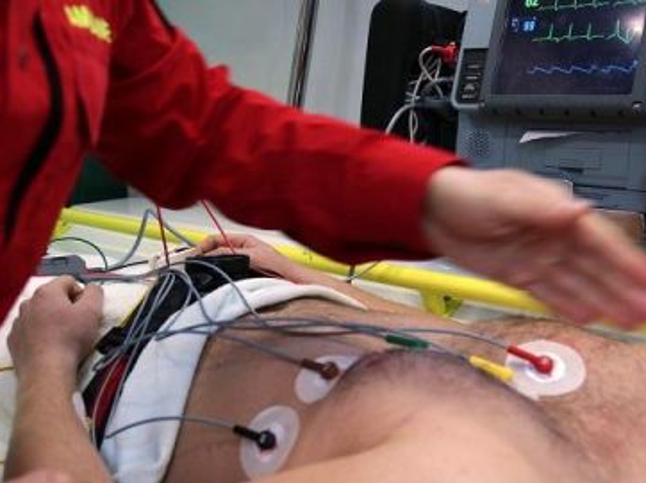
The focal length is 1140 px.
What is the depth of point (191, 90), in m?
0.758
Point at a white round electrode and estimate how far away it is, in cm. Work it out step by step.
Location: (555, 378)
Opposite edges: (509, 368), (586, 369)
Span in the image = √((586 − 509)² + (369 − 368)²) = 77 px
Physical span ≈ 5.3 cm
Depth = focal length × physical span / span in the image = 1140 × 5.3 / 77 = 78.5 cm
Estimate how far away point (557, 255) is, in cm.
64.8
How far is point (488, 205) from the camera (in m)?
0.647
